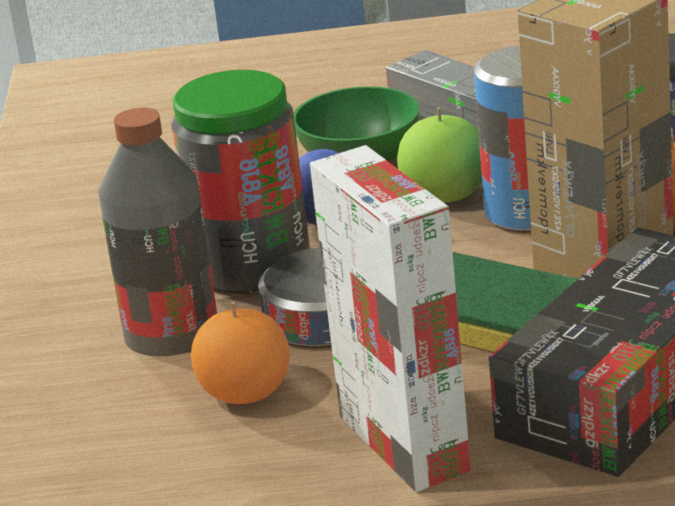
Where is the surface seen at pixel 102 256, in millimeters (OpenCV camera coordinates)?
(-174, 3, 1486)

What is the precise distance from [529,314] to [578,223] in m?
0.08

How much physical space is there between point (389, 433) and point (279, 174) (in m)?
0.26

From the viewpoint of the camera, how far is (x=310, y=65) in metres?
1.76

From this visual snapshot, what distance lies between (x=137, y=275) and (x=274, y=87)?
166 millimetres

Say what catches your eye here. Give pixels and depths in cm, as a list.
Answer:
- bottle (155, 239): 130.8 cm
- bowl (356, 120): 161.6 cm

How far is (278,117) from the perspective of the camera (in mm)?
1369

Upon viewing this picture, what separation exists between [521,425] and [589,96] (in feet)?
0.74

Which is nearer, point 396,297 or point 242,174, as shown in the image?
point 396,297

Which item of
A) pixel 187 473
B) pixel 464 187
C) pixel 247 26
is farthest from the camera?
pixel 247 26

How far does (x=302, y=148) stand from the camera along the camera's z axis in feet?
5.30

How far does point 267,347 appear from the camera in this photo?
1259mm

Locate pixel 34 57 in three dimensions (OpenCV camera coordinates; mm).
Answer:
(-416, -268, 2751)

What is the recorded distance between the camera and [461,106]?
158.9 centimetres

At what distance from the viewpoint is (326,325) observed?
1326 mm

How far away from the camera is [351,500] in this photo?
118.2 centimetres

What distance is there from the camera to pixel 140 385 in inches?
51.96
